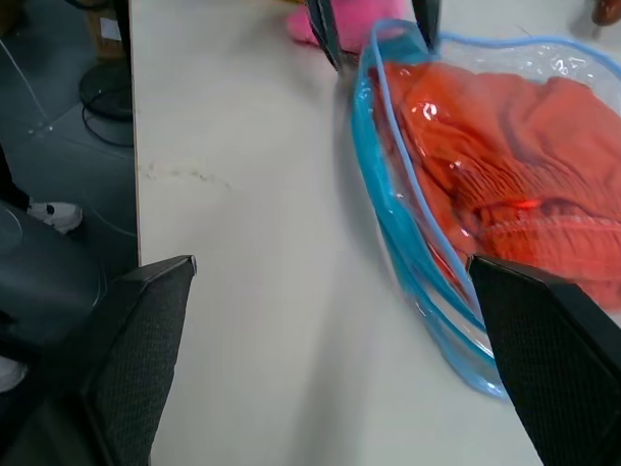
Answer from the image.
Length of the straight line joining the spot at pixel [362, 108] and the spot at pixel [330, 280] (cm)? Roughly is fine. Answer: 11
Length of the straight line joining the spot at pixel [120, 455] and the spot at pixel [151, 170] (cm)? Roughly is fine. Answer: 20
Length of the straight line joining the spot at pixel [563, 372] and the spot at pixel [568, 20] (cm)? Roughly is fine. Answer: 49
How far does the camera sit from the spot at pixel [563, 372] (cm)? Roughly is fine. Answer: 7
